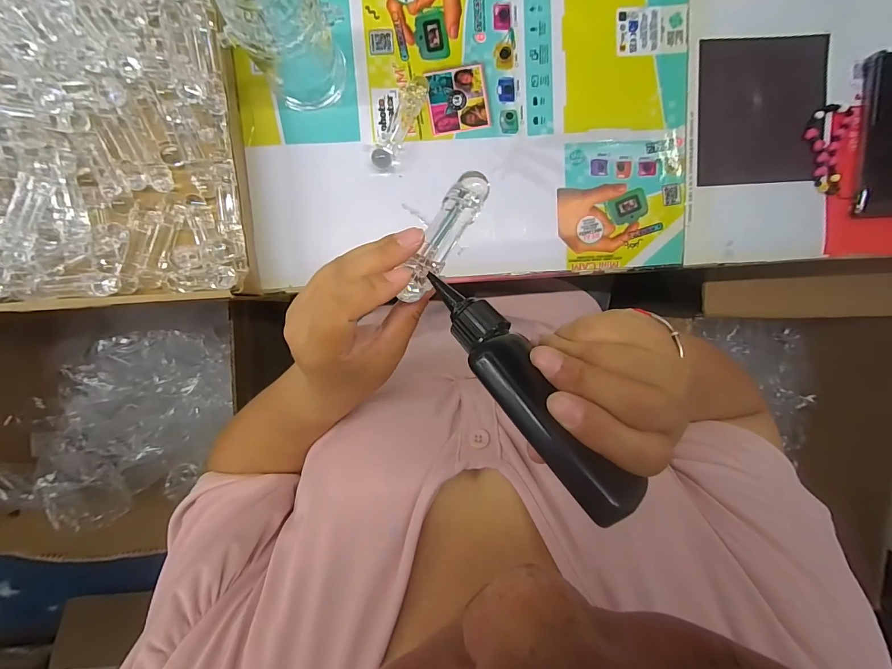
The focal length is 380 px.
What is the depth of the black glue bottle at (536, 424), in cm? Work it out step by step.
Opposite edges: (428, 273), (633, 513)
True size ≈ 14.4 cm
Apparent size = √((633 − 428)² + (513 − 273)²) = 316 px
Distance from the camera = focal length × true size / apparent size = 380 × 14.4 / 316 = 17.3 cm
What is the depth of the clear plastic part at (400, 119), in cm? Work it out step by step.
Opposite edges: (423, 76), (378, 172)
True size ≈ 10.6 cm
Apparent size = √((423 − 378)² + (172 − 76)²) = 106 px
Distance from the camera = focal length × true size / apparent size = 380 × 10.6 / 106 = 38.0 cm
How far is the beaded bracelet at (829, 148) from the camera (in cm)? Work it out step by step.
Opposite edges: (836, 104), (822, 194)
True size ≈ 9.7 cm
Apparent size = √((836 − 822)² + (194 − 104)²) = 91 px
Distance from the camera = focal length × true size / apparent size = 380 × 9.7 / 91 = 40.5 cm
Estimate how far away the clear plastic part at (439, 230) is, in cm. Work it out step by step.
Opposite edges: (481, 172), (400, 301)
True size ≈ 9.1 cm
Apparent size = √((481 − 400)² + (301 − 172)²) = 152 px
Distance from the camera = focal length × true size / apparent size = 380 × 9.1 / 152 = 22.8 cm
